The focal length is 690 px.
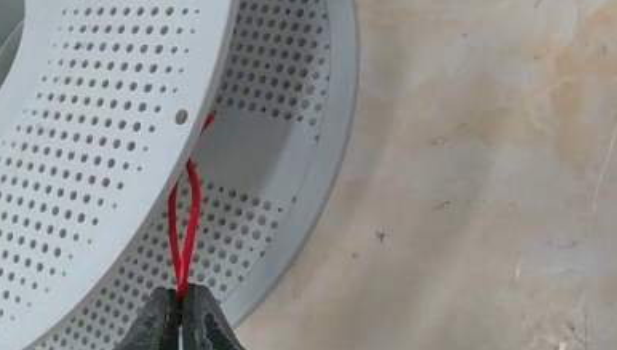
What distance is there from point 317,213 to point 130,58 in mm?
73

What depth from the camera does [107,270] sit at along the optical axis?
14.6 cm

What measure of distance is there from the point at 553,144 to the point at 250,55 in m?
0.098

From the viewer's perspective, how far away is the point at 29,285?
0.514ft

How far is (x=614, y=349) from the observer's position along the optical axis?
6.35 inches

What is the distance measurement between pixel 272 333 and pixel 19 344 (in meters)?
0.074

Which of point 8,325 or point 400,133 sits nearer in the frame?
point 8,325

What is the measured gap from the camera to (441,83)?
19.6cm

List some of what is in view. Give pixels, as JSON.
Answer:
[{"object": "thin red cable", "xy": [189, 238]}]

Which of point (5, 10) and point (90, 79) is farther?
point (5, 10)

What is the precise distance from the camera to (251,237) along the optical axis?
211 millimetres

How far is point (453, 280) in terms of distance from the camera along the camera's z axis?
0.181 m

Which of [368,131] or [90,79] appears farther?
[368,131]

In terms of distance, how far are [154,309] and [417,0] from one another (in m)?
0.125

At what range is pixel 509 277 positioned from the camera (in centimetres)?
17.5

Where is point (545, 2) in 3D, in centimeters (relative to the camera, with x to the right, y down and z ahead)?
(5.9, -4.4, 18.8)

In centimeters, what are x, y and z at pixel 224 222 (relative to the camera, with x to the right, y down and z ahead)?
(-2.7, 1.5, 21.6)

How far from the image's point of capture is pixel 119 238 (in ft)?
0.481
